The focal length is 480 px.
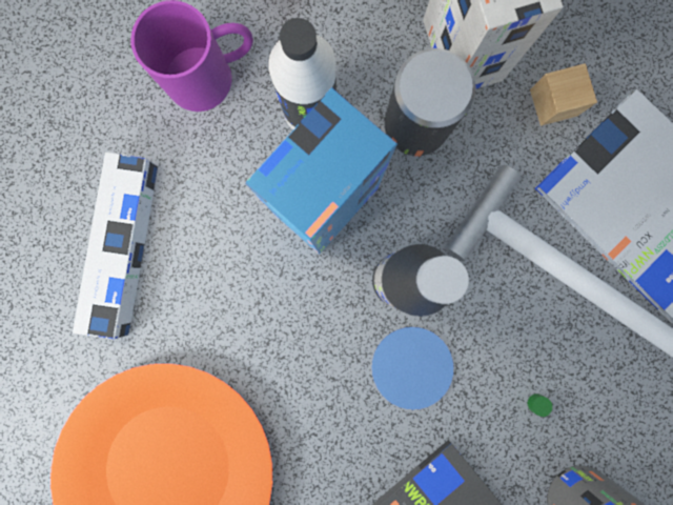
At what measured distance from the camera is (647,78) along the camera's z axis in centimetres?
54.9

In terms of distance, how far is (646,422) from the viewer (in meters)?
0.53

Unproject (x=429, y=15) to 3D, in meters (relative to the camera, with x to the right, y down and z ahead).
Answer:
(0.102, -0.259, 0.526)

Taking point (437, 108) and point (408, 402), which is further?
point (408, 402)

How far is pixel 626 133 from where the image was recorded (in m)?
0.53

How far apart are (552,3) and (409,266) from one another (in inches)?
9.96

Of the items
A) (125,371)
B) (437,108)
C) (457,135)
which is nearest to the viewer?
(437,108)

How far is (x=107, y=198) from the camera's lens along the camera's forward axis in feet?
1.66

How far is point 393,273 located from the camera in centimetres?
38.2

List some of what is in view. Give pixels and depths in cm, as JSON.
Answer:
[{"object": "box", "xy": [116, 246], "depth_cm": 50.3}, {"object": "bottle", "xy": [301, 68], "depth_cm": 40.7}, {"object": "mug", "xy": [180, 47], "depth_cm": 53.9}]

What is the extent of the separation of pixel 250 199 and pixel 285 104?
0.12 m

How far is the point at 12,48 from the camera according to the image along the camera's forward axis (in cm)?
55.3

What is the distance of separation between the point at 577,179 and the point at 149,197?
47.3 centimetres

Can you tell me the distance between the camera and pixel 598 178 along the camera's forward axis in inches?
20.85

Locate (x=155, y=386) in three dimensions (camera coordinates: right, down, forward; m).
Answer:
(-0.195, 0.144, 0.517)

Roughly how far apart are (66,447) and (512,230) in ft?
1.72

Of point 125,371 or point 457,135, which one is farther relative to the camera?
point 457,135

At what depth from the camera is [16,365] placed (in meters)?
0.53
